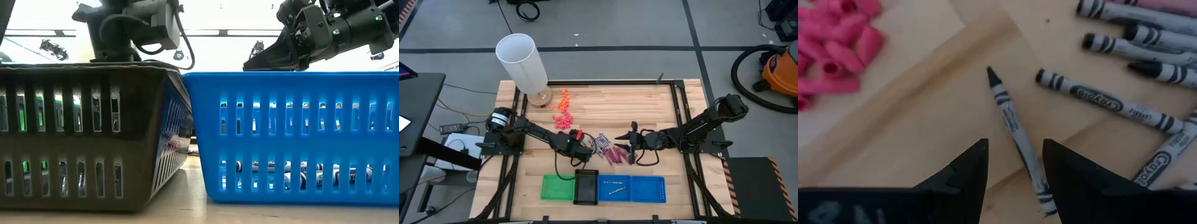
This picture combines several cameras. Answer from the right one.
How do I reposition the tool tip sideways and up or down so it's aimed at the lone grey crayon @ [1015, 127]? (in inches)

Left: 0.0 inches and up: 0.3 inches.

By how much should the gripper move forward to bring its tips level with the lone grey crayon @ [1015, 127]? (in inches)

Around 0.4 inches.

